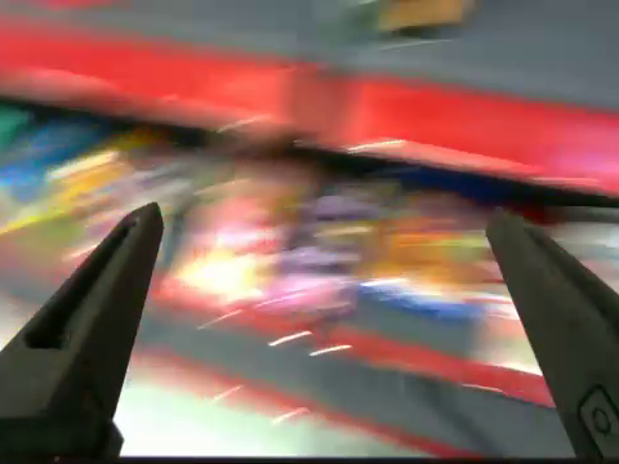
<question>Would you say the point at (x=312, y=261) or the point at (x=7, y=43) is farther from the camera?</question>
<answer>the point at (x=312, y=261)</answer>
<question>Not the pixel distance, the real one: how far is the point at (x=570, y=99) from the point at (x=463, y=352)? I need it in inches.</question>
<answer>16.4 in</answer>
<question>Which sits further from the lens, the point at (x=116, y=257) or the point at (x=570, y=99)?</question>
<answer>the point at (x=570, y=99)</answer>
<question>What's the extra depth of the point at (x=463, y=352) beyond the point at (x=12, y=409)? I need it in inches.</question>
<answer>19.9 in</answer>
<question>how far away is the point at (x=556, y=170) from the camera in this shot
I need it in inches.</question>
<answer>9.5 in</answer>
